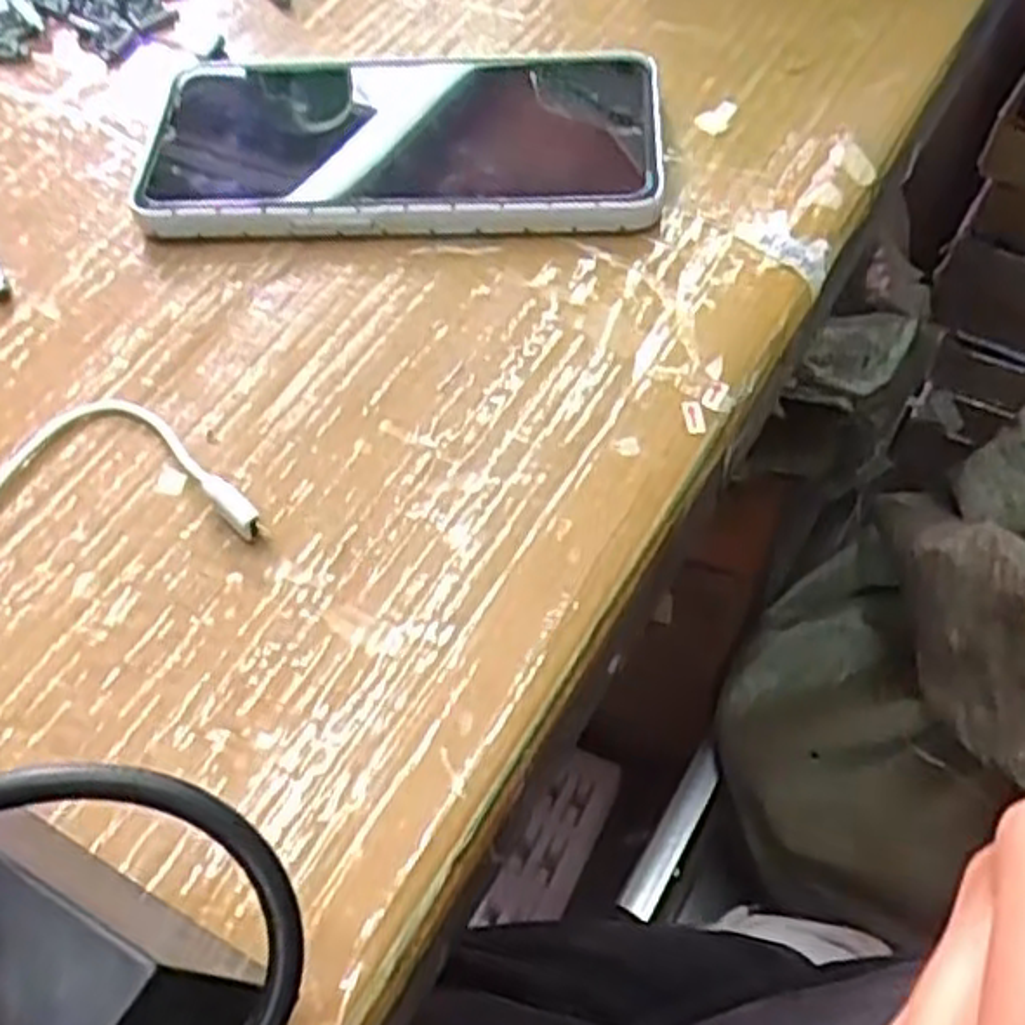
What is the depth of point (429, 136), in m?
0.341
